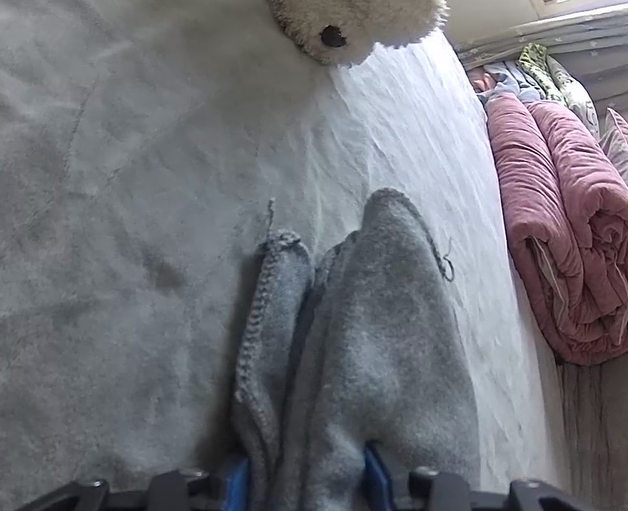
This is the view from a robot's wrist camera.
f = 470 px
Find the depth of the spot at pixel (249, 115).
A: 466 mm
B: 219 mm
=> B: 219 mm
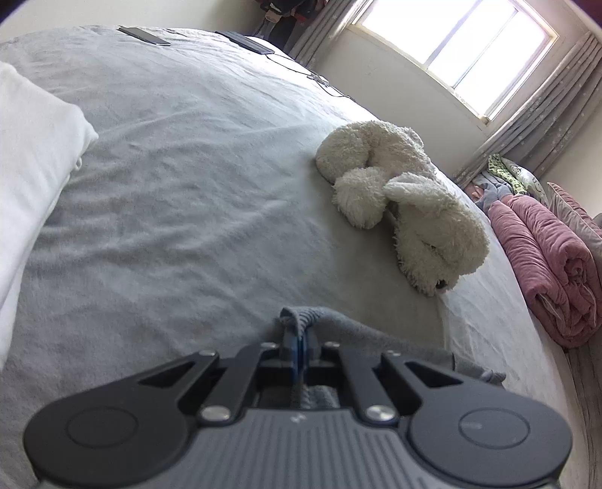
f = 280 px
Find the depth of the spot at pixel (400, 81).
A: 958 mm
B: 6272 mm
C: 1792 mm
D: 3353 mm
=> C: 1792 mm
